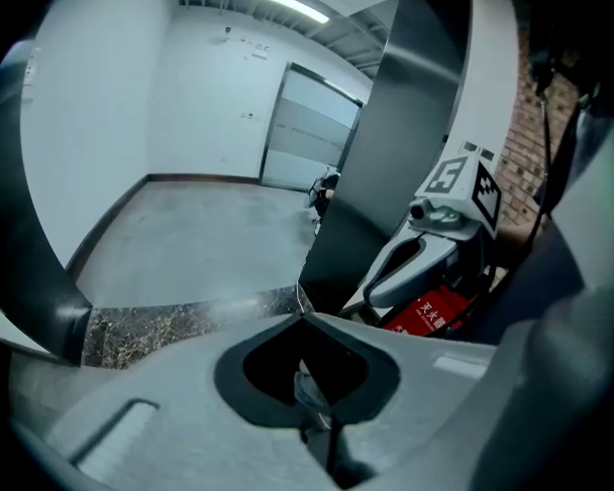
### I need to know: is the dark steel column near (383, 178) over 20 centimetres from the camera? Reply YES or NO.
YES

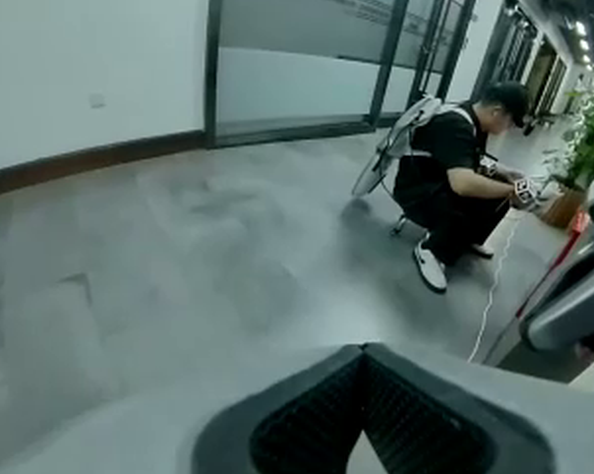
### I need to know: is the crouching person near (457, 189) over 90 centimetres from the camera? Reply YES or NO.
YES

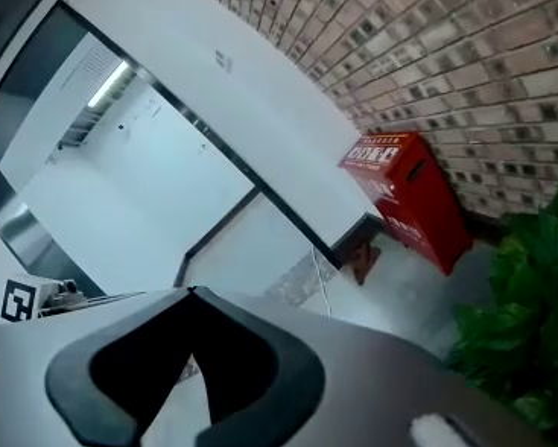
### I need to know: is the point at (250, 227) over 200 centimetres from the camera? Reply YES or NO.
YES

